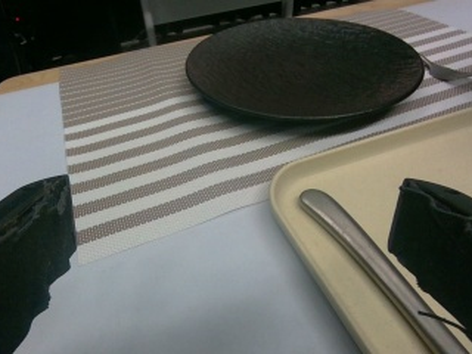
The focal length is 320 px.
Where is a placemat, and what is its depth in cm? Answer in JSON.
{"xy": [140, 148], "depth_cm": 25.4}
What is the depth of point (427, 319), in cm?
13.9
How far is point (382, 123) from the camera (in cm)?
25.2
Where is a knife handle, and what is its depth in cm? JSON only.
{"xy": [362, 250], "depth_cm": 16.5}
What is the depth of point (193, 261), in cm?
17.6
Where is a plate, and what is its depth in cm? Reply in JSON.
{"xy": [306, 65], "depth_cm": 31.5}
